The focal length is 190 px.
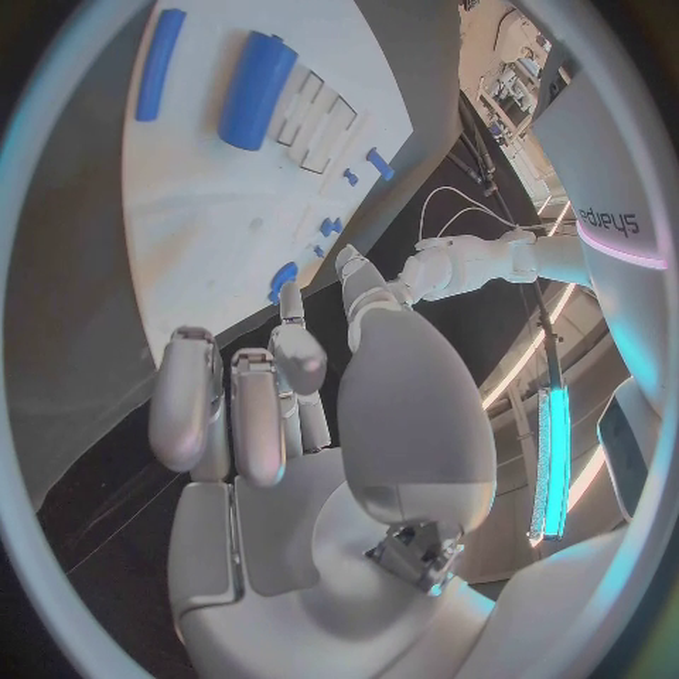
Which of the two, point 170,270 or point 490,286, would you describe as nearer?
point 170,270

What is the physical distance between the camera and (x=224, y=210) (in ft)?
0.49

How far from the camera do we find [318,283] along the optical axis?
0.62 metres

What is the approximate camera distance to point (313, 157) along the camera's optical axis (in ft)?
0.52

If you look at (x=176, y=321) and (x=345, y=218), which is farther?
(x=345, y=218)

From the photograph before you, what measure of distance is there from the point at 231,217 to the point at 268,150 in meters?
0.06

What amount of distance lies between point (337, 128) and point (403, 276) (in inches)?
9.97

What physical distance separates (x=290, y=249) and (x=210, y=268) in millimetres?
146

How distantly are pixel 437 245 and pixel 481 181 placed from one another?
494 mm

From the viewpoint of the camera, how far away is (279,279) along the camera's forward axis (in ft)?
1.08

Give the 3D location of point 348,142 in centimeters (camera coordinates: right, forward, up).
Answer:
(2.0, 19.0, 19.7)

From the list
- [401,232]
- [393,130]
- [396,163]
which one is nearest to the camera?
[393,130]

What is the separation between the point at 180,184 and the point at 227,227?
0.07m

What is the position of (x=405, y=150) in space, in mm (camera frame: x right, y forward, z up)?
(152, 310, 317)

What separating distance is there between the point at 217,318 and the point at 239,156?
0.21 metres

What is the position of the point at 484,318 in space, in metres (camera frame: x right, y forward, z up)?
(0.811, 0.833, 0.087)

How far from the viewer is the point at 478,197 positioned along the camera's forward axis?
20.78 inches

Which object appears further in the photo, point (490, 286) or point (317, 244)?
point (490, 286)

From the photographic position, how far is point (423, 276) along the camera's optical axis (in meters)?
0.34

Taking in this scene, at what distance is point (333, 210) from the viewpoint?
30.3 centimetres

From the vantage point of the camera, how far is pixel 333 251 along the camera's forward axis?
472 millimetres

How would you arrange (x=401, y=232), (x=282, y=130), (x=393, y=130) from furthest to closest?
1. (x=401, y=232)
2. (x=393, y=130)
3. (x=282, y=130)

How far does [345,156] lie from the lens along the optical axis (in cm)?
21.0
